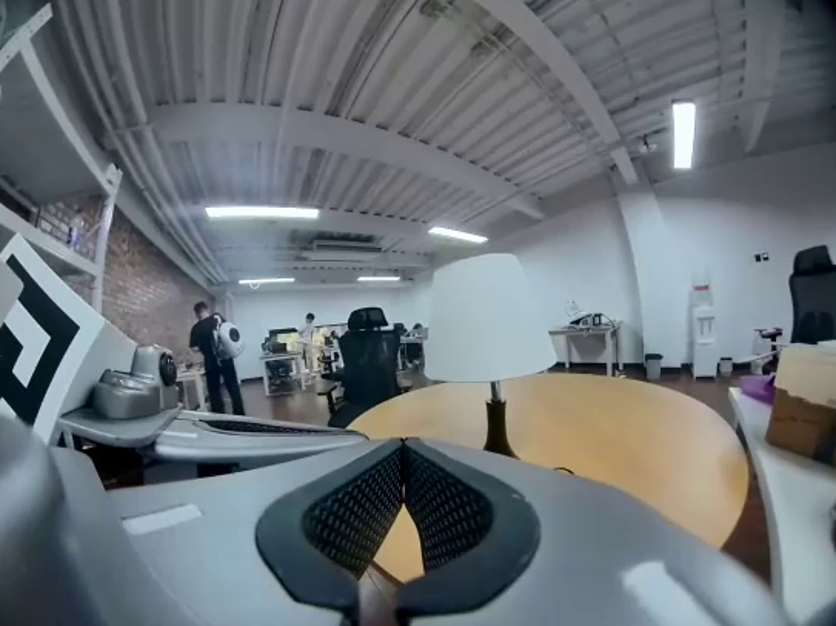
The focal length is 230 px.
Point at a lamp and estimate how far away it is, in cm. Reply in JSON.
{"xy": [491, 339], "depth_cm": 28.9}
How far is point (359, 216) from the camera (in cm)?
365.4
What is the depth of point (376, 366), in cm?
178.0
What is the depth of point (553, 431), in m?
0.46
